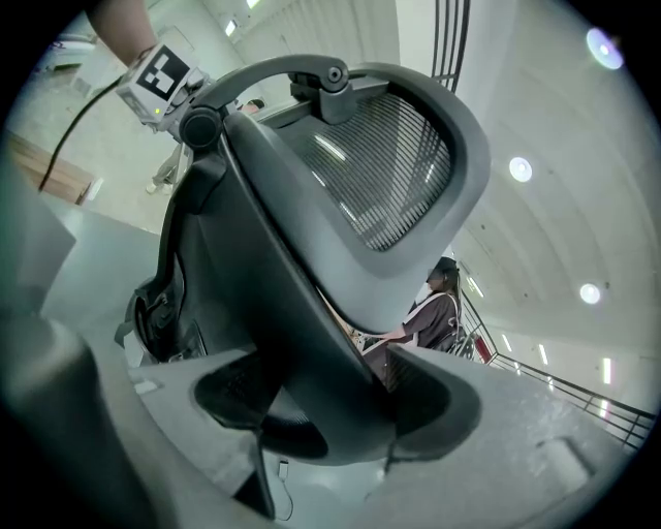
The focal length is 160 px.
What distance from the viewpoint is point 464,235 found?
522.5 cm
